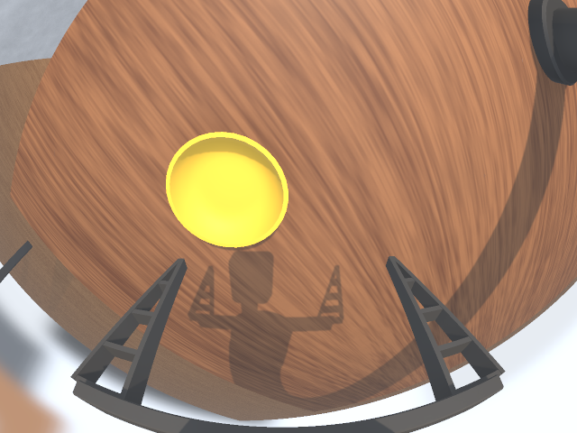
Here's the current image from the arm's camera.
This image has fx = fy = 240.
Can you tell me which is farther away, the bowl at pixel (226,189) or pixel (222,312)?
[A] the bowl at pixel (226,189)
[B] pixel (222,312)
[B]
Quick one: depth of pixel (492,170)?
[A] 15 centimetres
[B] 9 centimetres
[A]
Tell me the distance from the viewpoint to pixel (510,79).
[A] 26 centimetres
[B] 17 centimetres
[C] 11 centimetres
[C]
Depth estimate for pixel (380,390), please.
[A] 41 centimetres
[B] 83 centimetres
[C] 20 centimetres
[A]
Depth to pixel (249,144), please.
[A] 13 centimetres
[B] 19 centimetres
[A]
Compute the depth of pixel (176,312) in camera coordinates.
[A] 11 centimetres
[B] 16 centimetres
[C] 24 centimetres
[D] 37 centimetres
[C]
